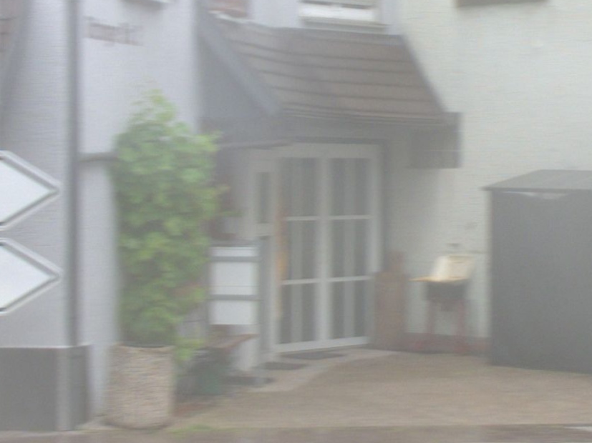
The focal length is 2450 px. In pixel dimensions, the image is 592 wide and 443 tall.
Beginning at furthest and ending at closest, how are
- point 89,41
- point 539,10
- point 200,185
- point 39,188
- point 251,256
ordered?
point 539,10
point 251,256
point 200,185
point 89,41
point 39,188

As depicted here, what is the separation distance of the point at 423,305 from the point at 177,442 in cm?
768

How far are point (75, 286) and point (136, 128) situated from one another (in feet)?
5.19

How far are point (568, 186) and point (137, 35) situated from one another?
6.70m

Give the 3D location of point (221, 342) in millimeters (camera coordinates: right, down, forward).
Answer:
(-574, 930, 18937)

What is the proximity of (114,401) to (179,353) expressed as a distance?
0.80 meters

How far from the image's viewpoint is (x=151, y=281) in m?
19.0

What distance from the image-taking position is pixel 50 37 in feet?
58.0

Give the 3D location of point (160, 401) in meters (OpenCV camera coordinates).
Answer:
(-0.98, 1.31, 17.91)

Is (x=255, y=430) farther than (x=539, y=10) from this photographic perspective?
No

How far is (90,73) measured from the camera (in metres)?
17.7

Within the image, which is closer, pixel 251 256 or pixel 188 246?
pixel 188 246

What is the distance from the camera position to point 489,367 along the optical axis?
22.9 m

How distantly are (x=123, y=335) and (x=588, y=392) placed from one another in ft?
15.1

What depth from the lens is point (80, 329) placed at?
17662 millimetres

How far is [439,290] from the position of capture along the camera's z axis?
2533cm

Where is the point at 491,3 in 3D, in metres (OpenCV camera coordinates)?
(1.98, -2.20, 24.82)

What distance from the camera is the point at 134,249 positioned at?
1875cm

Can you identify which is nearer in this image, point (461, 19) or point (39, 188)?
point (39, 188)

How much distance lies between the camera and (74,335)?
700 inches

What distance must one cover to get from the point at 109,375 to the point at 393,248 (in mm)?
7800

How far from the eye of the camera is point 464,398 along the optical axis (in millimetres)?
20348

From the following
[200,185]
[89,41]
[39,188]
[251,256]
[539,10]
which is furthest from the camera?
[539,10]
